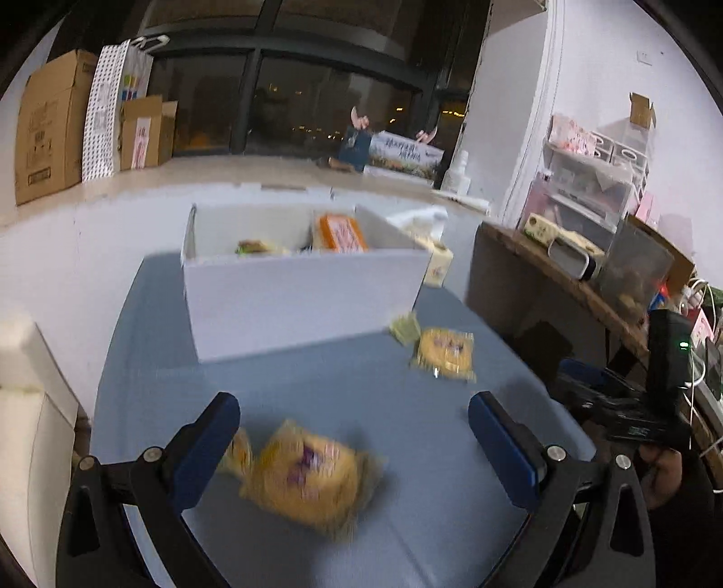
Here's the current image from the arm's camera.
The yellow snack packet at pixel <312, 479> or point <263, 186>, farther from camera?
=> Point <263, 186>, by depth.
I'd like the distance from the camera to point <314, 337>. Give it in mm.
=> 325 millimetres from the camera.
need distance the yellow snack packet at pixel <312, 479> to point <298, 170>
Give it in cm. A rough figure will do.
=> I get 71 centimetres.
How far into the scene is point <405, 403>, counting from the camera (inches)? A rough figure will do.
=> It's 11 inches away.
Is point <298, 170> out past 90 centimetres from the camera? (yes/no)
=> No.
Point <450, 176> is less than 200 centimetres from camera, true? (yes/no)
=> Yes.
